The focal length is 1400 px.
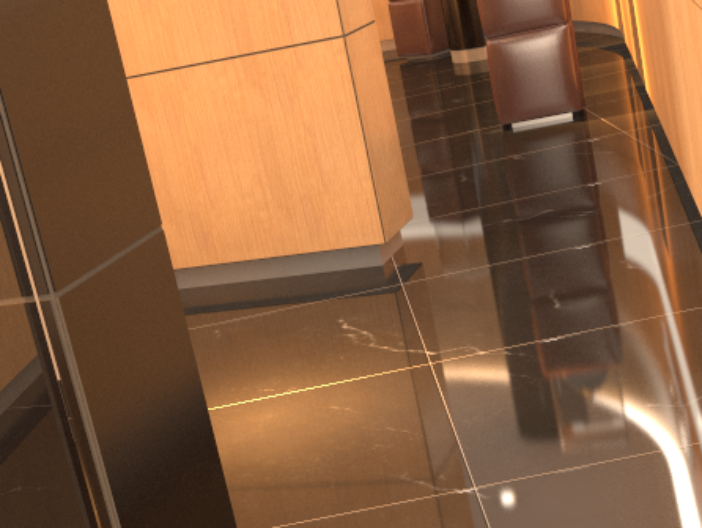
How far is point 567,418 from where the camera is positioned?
3.74 m

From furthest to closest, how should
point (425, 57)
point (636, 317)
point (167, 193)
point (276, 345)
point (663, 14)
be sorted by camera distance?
point (425, 57), point (167, 193), point (663, 14), point (276, 345), point (636, 317)

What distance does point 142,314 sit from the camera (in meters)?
2.40

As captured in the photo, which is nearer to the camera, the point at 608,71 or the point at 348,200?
the point at 348,200

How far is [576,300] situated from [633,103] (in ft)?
11.7

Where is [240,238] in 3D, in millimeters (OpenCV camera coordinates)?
(-462, -104, 5797)

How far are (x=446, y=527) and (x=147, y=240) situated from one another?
1181 millimetres

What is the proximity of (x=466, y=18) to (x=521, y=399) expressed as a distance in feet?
25.3

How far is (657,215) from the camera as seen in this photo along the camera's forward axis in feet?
18.3

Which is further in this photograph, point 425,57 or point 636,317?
point 425,57

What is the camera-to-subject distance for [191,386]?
2537 millimetres

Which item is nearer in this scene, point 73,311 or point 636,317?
point 73,311

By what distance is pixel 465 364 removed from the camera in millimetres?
4319

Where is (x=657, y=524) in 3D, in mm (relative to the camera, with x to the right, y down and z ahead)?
(660, 563, 3059)

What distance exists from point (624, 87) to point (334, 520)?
576cm

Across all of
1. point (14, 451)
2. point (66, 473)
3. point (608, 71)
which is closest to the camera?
point (14, 451)

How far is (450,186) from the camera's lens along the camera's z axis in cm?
690

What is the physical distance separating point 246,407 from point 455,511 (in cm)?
118

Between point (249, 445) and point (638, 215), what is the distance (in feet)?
7.47

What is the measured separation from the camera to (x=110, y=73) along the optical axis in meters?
2.39

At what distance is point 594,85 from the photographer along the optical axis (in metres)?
8.93

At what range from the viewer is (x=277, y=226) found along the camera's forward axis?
5.73 metres

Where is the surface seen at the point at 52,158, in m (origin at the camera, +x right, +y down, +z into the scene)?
(-0.47, -0.17, 2.18)
